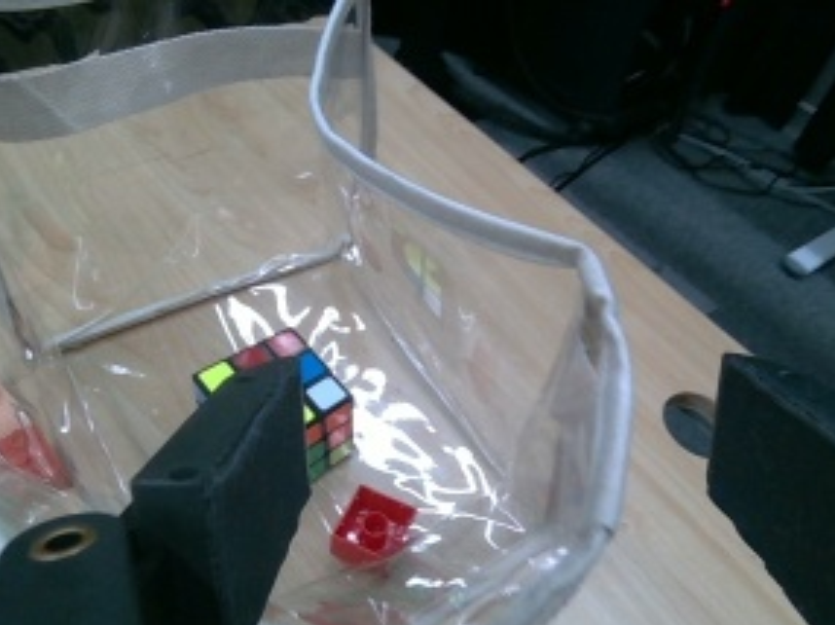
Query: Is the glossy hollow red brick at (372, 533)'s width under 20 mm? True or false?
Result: false
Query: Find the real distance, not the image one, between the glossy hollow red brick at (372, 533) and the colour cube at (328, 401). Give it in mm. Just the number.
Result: 69
